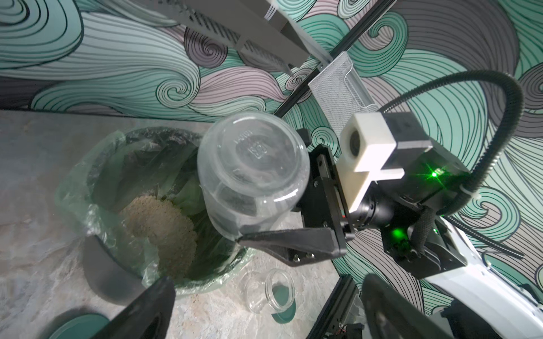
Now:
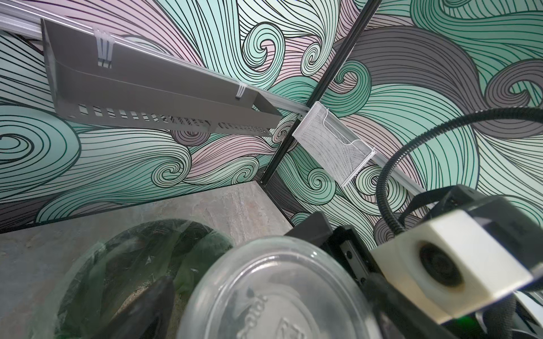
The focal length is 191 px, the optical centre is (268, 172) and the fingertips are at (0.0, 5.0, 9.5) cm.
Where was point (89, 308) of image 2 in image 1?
[108, 192]
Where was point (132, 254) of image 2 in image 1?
[148, 155]
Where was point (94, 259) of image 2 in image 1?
[115, 146]
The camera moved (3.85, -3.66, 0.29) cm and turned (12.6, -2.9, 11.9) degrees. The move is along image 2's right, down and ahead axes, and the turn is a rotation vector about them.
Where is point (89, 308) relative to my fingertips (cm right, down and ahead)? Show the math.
In image 1: (108, 192)
Lens distortion: small, but non-square pixels can throw off triangulation
Depth ~ 20.9 cm
Right of the camera ~ -19.7 cm
Down from the camera ~ 14.0 cm
Offset = (right, down, depth) - fingertips = (-19.7, 14.0, 20.9) - (0.0, 5.0, 9.5) = (-19.7, 9.0, 11.4) cm
If I closed now, would that point be between the fingertips? no
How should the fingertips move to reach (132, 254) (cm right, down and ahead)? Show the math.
In image 1: (148, 155)
Lens distortion: small, but non-square pixels can throw off triangulation
Depth ~ 25.1 cm
Right of the camera ~ -17.9 cm
Down from the camera ~ 10.1 cm
Offset = (right, down, depth) - fingertips = (-17.9, 10.1, 25.1) - (0.0, 5.0, 9.5) = (-17.9, 5.1, 15.6) cm
If I closed now, would that point be between the fingertips? no
